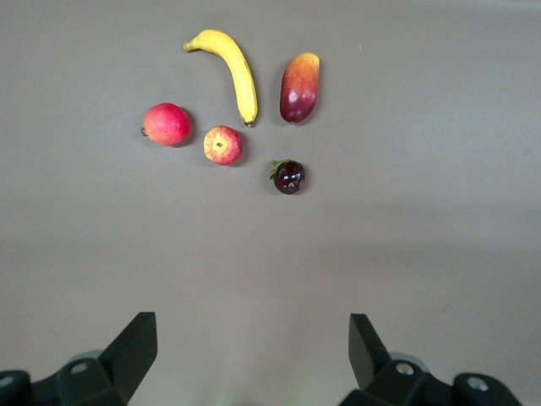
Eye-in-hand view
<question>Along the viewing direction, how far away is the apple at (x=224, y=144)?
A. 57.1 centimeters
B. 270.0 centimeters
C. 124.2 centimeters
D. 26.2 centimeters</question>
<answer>A</answer>
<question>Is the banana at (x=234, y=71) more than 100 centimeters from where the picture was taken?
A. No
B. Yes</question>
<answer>A</answer>
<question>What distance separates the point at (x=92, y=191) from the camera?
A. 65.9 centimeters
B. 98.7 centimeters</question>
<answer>A</answer>
